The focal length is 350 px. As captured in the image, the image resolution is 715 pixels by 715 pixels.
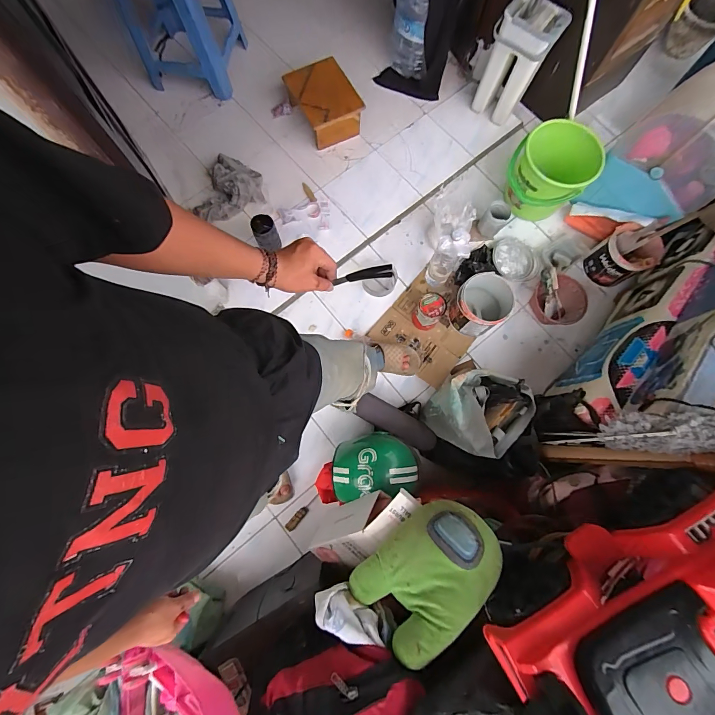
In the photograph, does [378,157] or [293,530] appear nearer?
[293,530]

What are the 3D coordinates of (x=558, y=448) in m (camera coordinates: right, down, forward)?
(0.554, 0.251, 0.976)

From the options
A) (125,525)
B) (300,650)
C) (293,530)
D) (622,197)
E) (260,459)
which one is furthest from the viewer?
(622,197)

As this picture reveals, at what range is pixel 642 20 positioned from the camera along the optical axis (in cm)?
133.4

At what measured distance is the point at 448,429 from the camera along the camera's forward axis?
1.12m

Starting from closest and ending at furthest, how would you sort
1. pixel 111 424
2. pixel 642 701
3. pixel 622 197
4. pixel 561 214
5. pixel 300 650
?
pixel 111 424
pixel 642 701
pixel 300 650
pixel 622 197
pixel 561 214

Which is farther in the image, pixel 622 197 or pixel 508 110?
pixel 508 110

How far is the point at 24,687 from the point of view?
0.18 meters

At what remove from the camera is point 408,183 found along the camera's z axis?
145.0 cm

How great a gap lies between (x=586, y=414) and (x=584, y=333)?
56.3 cm

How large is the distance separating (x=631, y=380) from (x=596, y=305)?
592 millimetres

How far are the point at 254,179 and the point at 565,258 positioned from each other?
129.6cm

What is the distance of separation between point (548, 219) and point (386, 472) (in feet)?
4.12

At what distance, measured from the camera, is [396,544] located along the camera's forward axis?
0.80m

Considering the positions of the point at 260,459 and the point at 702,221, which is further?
the point at 702,221

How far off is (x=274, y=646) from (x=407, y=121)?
73.75 inches

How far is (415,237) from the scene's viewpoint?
57.08 inches

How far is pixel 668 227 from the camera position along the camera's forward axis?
128.6cm

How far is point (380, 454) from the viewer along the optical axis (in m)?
1.06

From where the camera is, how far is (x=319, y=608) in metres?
0.75

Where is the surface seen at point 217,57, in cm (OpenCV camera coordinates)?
(-58.3, -124.6, 147.0)

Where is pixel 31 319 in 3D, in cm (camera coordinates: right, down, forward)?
(-19.3, -2.3, 21.0)

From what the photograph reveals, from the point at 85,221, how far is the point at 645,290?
4.963ft
